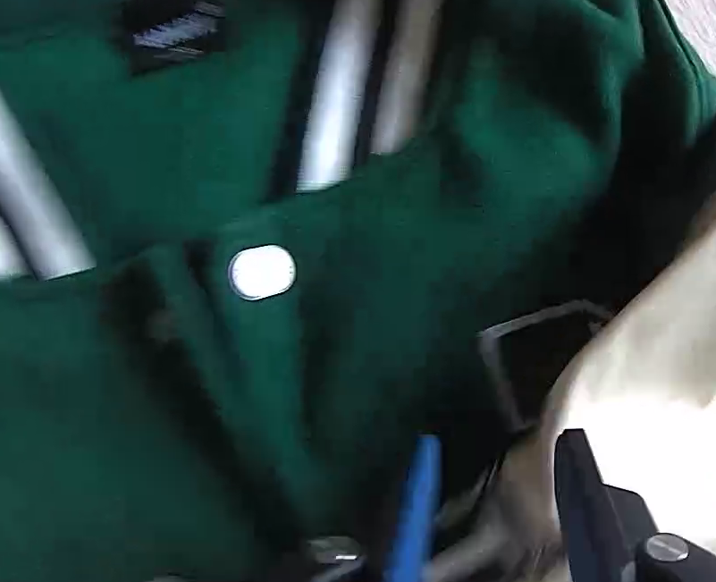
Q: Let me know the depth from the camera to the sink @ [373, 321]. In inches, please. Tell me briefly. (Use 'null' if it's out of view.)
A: null
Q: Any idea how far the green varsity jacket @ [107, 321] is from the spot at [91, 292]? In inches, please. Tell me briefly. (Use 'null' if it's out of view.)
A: About 0.4 in.
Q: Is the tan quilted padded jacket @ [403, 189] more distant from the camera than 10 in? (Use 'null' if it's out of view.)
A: null
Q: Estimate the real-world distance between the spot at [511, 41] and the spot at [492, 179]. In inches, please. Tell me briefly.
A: Roughly 2.0 in.
